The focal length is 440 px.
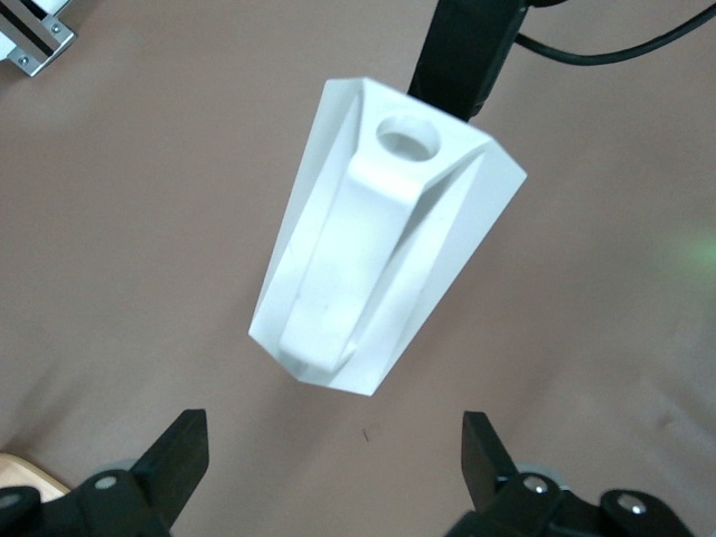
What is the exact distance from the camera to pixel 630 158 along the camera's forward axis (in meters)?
0.659

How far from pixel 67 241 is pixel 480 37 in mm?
563

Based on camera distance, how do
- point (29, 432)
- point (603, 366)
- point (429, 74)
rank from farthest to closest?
point (603, 366)
point (29, 432)
point (429, 74)

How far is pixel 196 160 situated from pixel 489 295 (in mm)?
450

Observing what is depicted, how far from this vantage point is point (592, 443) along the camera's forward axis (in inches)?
25.07

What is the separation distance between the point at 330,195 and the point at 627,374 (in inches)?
25.02

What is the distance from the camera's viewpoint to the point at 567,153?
0.647 m

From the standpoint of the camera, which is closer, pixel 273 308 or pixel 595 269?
pixel 273 308

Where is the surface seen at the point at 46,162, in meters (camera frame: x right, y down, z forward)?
(-0.413, -0.145, 0.563)

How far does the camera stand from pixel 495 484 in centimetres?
11.5

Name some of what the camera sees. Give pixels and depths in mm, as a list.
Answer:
- cup (380, 235): 194 mm

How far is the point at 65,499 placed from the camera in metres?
0.105

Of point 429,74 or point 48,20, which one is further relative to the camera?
point 48,20

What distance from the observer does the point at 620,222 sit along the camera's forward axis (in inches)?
25.71

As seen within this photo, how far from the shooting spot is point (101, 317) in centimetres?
56.4

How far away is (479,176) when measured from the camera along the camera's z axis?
0.209 m

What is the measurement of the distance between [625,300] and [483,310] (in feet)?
0.738

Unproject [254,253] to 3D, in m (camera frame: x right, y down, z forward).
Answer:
(-0.145, -0.027, 0.590)
